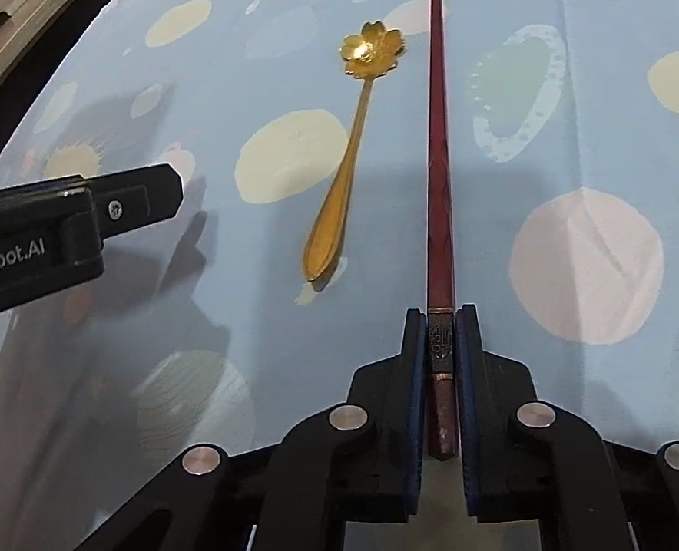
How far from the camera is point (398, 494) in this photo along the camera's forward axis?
0.221ft

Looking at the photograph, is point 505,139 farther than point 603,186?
Yes

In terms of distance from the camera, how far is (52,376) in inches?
6.92

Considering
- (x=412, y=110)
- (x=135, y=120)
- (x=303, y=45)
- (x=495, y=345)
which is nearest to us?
(x=495, y=345)

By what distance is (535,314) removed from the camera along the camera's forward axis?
0.396 feet

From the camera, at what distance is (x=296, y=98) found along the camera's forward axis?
19.4 cm

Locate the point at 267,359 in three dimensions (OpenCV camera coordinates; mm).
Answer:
(-22, 26, 144)

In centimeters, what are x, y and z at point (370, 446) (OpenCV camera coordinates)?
(0.4, 2.9, 7.7)

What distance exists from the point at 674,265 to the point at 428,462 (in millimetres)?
87

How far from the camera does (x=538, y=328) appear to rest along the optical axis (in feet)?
0.39

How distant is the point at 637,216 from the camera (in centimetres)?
12.0

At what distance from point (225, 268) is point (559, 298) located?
11.0 centimetres

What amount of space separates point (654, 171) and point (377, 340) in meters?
0.10

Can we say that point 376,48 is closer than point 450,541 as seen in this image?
No

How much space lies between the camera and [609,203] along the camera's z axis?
125mm

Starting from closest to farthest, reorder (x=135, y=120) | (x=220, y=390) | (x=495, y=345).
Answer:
(x=495, y=345), (x=220, y=390), (x=135, y=120)

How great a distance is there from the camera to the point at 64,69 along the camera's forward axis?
0.32 metres

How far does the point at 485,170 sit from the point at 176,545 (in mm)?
135

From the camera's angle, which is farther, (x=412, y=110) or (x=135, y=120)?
(x=135, y=120)

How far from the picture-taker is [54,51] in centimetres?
38.1

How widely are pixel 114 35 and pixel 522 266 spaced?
346 mm

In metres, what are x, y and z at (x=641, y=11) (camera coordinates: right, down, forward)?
(0.127, -0.113, 0.151)

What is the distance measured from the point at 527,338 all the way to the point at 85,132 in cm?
26.4
